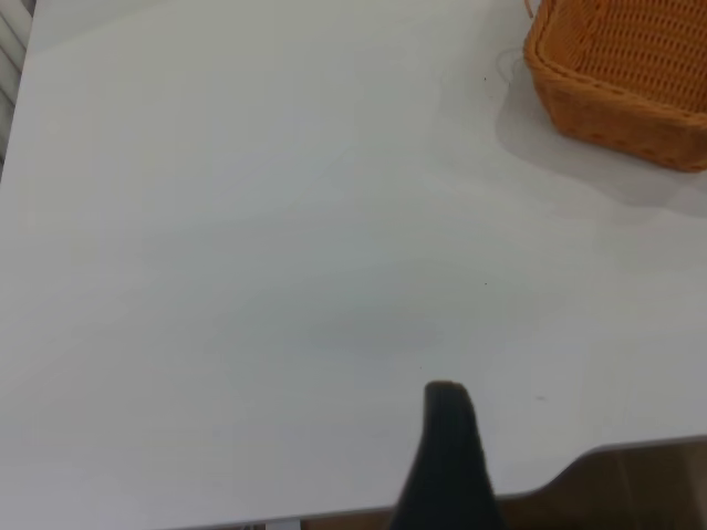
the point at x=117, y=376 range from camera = 498 mm.
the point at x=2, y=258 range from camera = 554 mm.
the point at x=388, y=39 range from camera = 643 mm.
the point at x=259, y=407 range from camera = 478 mm.
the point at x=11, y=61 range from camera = 690 mm.
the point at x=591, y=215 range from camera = 534 mm.
